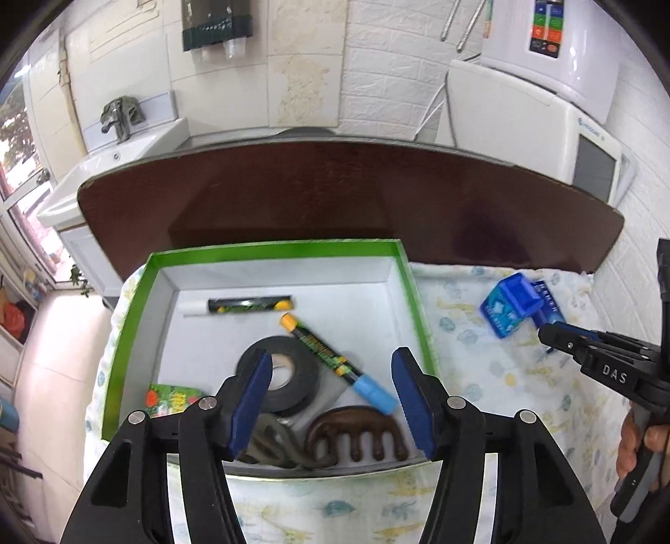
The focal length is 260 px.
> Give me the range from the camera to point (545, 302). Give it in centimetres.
approximately 27.5cm
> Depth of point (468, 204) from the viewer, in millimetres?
approximately 230mm
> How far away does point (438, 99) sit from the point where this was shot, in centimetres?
approximately 55.1cm
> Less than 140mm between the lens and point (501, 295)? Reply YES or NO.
NO
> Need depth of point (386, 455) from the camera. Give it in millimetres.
approximately 185mm
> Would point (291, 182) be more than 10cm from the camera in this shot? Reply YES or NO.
YES
